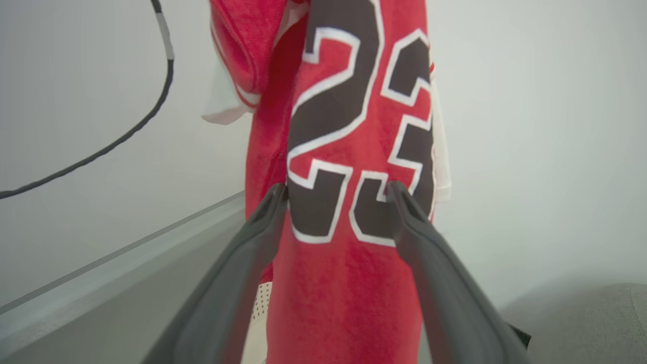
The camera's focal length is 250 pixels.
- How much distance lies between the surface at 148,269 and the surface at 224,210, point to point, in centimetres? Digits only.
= 24.6
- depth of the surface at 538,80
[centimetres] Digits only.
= 38.2
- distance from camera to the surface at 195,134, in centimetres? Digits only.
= 62.1
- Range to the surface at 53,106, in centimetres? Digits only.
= 40.6
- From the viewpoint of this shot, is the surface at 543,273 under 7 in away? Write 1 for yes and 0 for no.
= 0
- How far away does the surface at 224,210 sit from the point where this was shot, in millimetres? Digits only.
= 775
